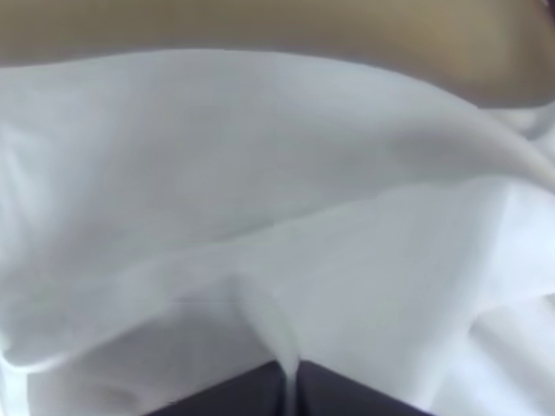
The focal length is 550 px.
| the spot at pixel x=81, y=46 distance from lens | 20.9 cm |
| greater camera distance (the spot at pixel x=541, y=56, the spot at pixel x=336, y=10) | the spot at pixel x=541, y=56 |
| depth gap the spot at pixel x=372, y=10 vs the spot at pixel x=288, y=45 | 5.9 cm |
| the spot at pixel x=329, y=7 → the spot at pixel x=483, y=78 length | 15.4 cm |
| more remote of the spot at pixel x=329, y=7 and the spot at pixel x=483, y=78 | the spot at pixel x=483, y=78 |
